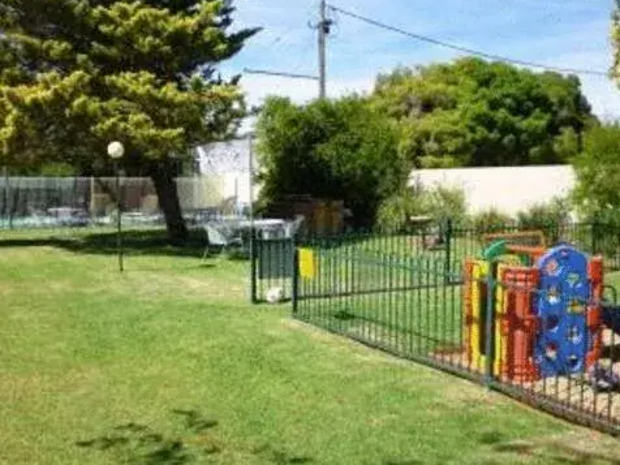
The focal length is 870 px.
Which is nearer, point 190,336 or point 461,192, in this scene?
point 190,336

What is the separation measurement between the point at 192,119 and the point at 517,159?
108 ft

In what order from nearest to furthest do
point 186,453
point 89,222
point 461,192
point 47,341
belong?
1. point 186,453
2. point 47,341
3. point 461,192
4. point 89,222

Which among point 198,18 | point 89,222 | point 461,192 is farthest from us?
point 89,222

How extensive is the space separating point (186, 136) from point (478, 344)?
13.9 m

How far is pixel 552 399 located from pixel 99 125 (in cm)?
1487

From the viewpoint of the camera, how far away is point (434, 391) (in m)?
7.51

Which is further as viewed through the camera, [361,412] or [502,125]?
[502,125]

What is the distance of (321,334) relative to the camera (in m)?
10.2

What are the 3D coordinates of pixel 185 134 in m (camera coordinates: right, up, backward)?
(-2.96, 2.33, -20.82)

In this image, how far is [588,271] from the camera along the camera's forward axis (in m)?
8.21

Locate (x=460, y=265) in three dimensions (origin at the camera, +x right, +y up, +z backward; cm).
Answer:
(273, -59, -1589)

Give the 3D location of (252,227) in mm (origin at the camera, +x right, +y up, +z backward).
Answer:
(-1233, 110, -18540)

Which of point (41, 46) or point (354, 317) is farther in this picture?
point (41, 46)

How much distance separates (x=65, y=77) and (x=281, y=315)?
1149 centimetres

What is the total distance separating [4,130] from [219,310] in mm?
10816

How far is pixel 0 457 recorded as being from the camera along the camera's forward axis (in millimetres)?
5791

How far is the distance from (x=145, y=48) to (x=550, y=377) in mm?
15088

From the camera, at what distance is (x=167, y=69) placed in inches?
849

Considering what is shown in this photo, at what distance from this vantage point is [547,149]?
163ft

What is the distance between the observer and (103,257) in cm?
2005

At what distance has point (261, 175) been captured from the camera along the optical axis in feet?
89.7

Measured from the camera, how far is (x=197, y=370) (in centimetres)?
834
